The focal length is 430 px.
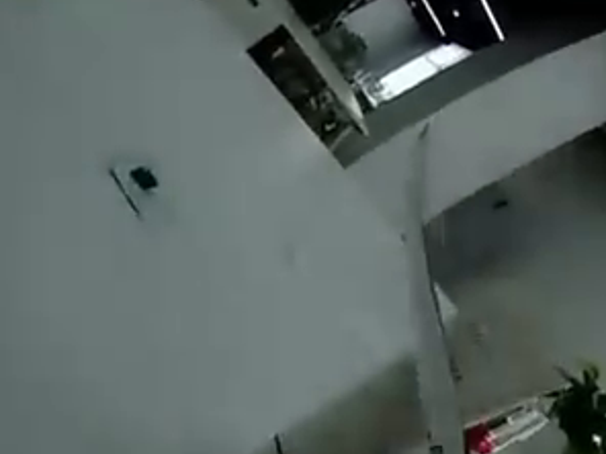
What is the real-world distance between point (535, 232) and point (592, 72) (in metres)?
1.328

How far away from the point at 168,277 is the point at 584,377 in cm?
108.4

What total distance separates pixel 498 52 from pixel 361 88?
2489mm

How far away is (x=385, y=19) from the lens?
19.267 ft

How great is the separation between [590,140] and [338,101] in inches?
99.42

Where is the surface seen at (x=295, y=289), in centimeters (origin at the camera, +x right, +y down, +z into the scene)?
(-0.8, 6.4, 45.2)

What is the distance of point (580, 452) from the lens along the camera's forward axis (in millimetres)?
763

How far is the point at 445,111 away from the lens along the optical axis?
2524mm

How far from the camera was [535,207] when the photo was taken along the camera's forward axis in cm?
311.2

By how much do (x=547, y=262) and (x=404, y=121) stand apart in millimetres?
1435

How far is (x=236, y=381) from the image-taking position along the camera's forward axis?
283mm

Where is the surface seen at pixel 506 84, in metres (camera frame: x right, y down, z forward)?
(1.160, -0.947, 2.400)

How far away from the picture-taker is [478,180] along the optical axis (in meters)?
2.787

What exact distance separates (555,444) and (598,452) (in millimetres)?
116

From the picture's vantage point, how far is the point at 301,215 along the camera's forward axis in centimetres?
60.7

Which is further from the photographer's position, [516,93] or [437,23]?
[437,23]

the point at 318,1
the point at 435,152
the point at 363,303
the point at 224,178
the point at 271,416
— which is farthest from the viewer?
the point at 318,1

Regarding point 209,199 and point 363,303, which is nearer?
point 209,199

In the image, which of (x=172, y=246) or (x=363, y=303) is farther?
(x=363, y=303)

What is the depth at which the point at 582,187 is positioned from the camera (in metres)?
2.955

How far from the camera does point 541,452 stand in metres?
0.838

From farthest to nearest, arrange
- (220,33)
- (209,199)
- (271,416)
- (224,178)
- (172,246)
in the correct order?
(220,33), (224,178), (209,199), (172,246), (271,416)

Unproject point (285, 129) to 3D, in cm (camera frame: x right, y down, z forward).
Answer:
(-4.1, -18.2, 80.8)
